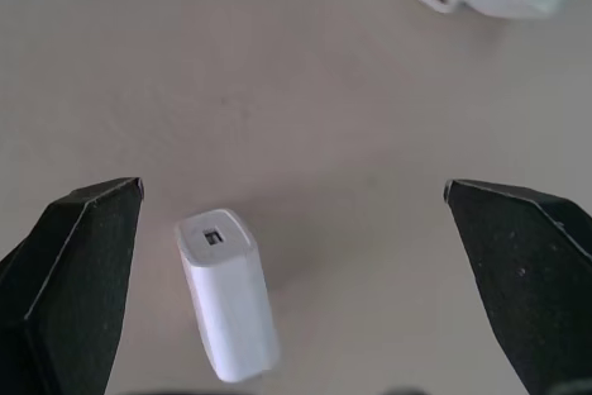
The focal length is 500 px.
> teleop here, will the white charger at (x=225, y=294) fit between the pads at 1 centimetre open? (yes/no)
No.
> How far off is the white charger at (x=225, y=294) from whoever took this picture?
6 inches.
